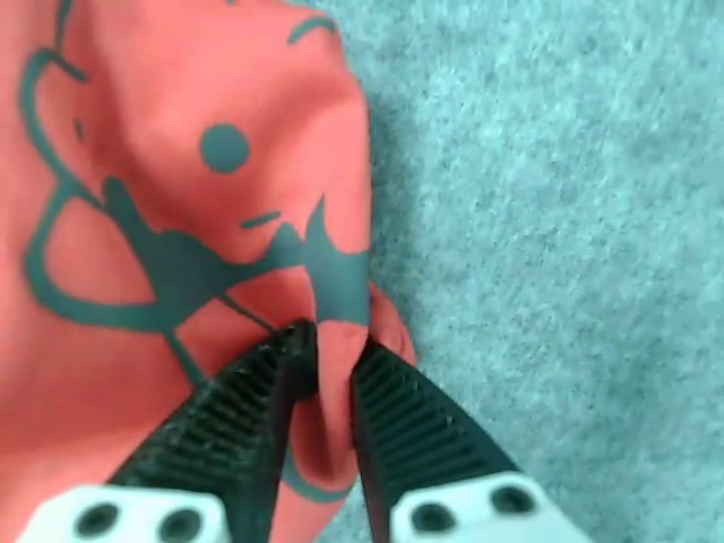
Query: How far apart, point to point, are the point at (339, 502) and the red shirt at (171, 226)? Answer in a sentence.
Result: It comes to 7.7 centimeters.
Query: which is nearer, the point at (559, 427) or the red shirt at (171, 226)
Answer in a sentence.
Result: It's the red shirt at (171, 226).
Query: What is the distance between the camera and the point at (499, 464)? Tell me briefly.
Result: Somewhere near 8.6 centimeters.
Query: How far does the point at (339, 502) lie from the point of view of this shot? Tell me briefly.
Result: Somewhere near 12.5 centimeters.
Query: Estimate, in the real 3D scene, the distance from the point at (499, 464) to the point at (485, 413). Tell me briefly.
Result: Roughly 5.3 centimeters.
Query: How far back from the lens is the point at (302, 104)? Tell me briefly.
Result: 11.0 centimeters or so.
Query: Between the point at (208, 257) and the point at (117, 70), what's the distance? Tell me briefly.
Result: ~4.4 centimeters
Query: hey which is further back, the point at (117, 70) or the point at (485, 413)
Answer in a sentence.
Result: I'd go with the point at (485, 413).
